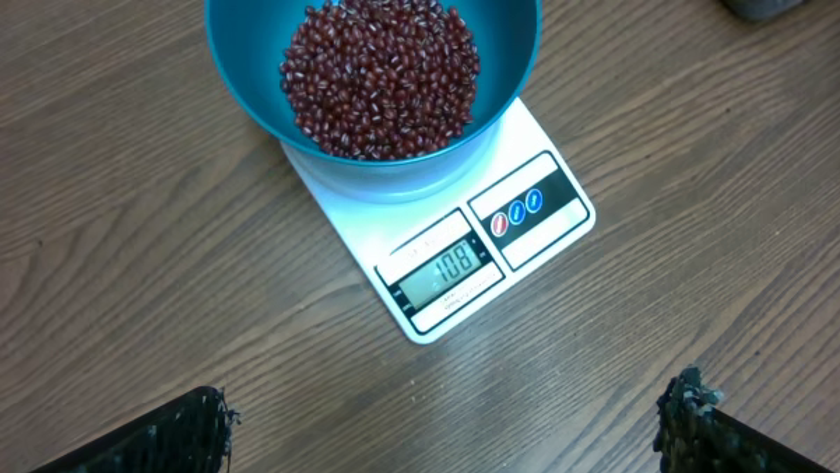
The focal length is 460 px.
Does the end effector need a leftward or rightward shift to align with the blue bowl at <249, 25>?
Pretty sure it's left.
Going 0.1 m along the direction the fingers point: short of the white scale at <449, 226> still?
yes
quick one: wrist camera frame, up or down for the fingers to point at the blue bowl at <249, 25>
Up in the wrist-cam view.
distance gripper fingertips→the display at <454, 263>, in meters? Roughly is fine.
Around 0.20 m to the display at <454, 263>.
How far ahead of your fingertips is the blue bowl at <249, 25>, counting only the way the gripper faces, in meters? Roughly is fine.
0.20 m forward.
does the gripper's pointing line pass within 0.02 m of the white scale at <449, 226>
no
